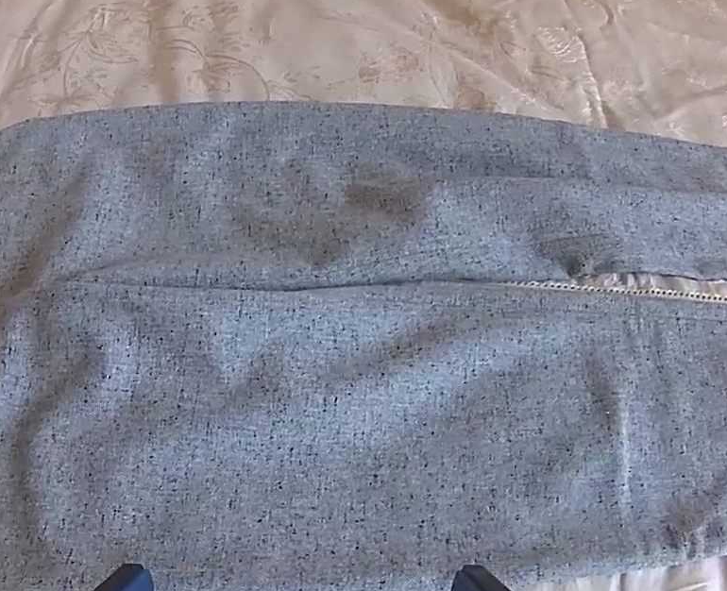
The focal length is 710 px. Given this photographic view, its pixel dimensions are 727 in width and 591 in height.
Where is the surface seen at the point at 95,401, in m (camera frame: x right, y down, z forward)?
(-0.148, 0.056, 0.367)

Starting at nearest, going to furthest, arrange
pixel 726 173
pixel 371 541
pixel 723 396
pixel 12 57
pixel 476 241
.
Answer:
pixel 371 541 < pixel 723 396 < pixel 476 241 < pixel 726 173 < pixel 12 57

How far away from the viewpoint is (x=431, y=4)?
0.659m

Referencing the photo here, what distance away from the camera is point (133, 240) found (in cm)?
45.9

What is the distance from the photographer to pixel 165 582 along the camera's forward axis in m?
0.319

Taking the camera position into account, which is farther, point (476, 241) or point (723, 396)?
point (476, 241)

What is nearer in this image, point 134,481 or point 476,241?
point 134,481

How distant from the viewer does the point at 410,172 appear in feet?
1.667

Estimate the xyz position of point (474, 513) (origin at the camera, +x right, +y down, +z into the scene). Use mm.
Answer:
(60, 112, 354)

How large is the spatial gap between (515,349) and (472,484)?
0.287 feet

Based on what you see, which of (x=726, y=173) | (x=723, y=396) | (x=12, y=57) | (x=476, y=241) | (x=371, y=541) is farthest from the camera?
(x=12, y=57)

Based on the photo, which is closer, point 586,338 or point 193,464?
point 193,464

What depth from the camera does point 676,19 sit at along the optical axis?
0.673 m

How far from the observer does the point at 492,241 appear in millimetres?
457

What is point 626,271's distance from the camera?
1.485ft

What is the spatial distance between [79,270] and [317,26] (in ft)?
1.102

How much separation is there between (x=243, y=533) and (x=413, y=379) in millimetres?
126

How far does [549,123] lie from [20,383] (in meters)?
0.430

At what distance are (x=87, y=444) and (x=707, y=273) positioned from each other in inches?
16.43

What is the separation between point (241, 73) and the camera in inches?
22.90

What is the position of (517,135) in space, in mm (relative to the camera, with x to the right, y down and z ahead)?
(119, -126, 529)

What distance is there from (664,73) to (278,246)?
41.8 centimetres

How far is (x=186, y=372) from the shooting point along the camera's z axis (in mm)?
381
